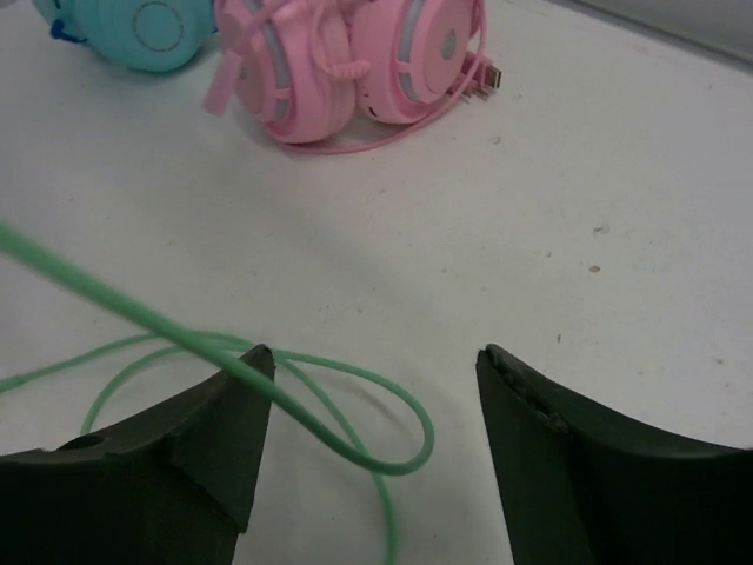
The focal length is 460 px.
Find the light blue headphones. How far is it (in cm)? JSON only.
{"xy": [153, 35], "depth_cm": 32.5}
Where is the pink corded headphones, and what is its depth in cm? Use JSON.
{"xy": [304, 61], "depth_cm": 23.6}
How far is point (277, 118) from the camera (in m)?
0.271
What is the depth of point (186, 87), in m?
0.351
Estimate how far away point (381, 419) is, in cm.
21.1
